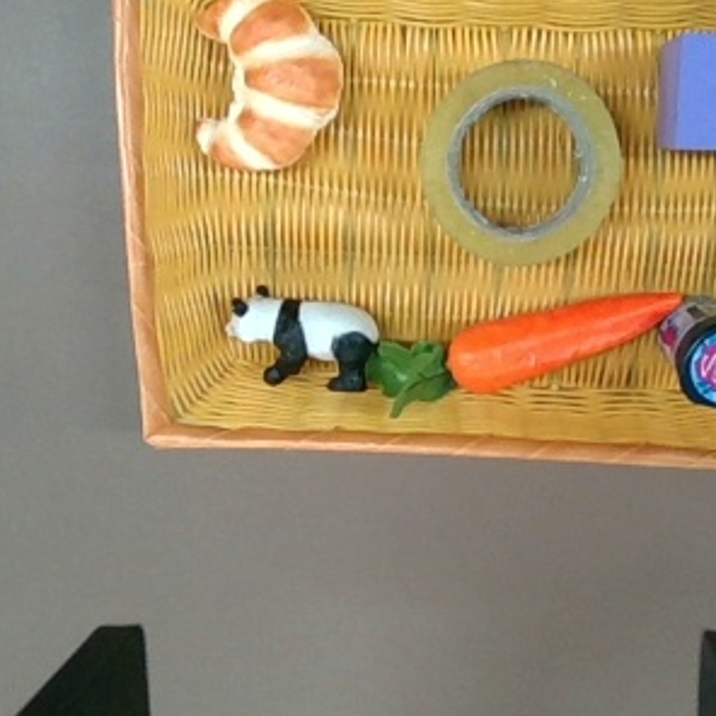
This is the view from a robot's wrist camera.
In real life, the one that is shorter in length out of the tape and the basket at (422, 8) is the tape.
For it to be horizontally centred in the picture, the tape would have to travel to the left.
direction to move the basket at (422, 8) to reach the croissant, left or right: left
